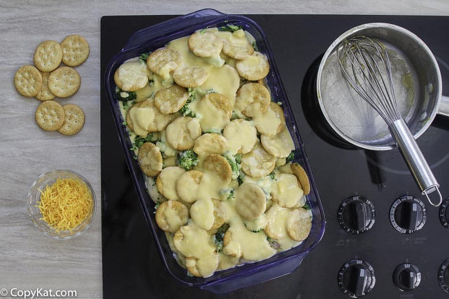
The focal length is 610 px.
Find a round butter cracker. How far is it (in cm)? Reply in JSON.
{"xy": [257, 162], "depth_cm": 82.8}
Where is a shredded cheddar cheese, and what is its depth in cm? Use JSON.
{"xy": [65, 204], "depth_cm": 87.8}
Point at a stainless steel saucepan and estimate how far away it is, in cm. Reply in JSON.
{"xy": [405, 86], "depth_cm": 91.1}
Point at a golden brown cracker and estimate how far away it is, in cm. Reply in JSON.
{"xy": [253, 66], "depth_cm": 82.9}
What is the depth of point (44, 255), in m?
0.912
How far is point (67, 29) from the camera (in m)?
0.924
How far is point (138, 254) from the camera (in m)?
0.900
